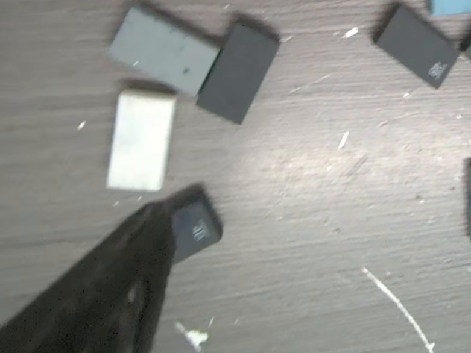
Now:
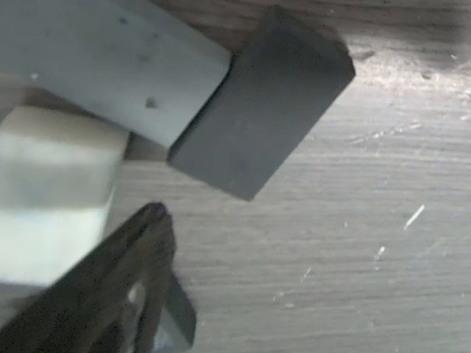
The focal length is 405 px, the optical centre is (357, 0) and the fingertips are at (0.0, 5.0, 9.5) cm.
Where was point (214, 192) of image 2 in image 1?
[221, 120]
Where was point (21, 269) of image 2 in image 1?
[127, 181]
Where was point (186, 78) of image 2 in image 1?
[200, 57]
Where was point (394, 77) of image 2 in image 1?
[306, 49]
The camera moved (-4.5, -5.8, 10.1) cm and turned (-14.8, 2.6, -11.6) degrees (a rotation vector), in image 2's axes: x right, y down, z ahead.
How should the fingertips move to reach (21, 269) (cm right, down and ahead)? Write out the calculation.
In image 1: (127, 181)
Lens distortion: small
Corrected for the turn = (127, 181) rotated by (14.8, -2.6, 11.6) degrees = (97, 22)
Shift in y = 22 - 269 = -247 px
Pixels from centre = 22 - 0 = 22 px
Depth = (focal length · move down - pixels from centre · move ahead) / shift = (405 · (-5.8) - 22 · 10.1) / (-247) = (-2349 - 222.2) / (-247) = -2571.2 / (-247) = 10.4 cm
Right of the camera ≈ -8.7 cm
Down from the camera ≈ 6.5 cm
From the fingertips = (right, down, depth) - fingertips = (-8.7, 6.5, 10.4) - (0.0, 5.0, 9.5) = (-8.7, 1.5, 0.9) cm
Would closing now pinch that exact spot? no
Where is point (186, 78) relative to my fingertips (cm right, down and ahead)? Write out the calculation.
In image 1: (200, 57)
Lens distortion: small
Corrected for the turn = (200, 57) rotated by (14.8, -2.6, 11.6) degrees = (179, -83)
Shift in y = -83 - 78 = -161 px
Pixels from centre = -83 - 0 = -83 px
Depth = (focal length · move down - pixels from centre · move ahead) / shift = (405 · (-5.8) - (-83) · 10.1) / (-161) = (-2349 - (-838.3)) / (-161) = -1510.7 / (-161) = 9.4 cm
Right of the camera = (x - centre x) · depth / focal length = (186 - 357) · 9.4 / 405 = -4.0 cm
Down from the camera = (y - centre y) · depth / focal length = (78 - 0) · 9.4 / 405 = 1.8 cm
From the fingertips = (right, down, depth) - fingertips = (-4.0, 1.8, 9.4) - (0.0, 5.0, 9.5) = (-4.0, -3.2, -0.1) cm
Would closing now pinch that exact spot? no
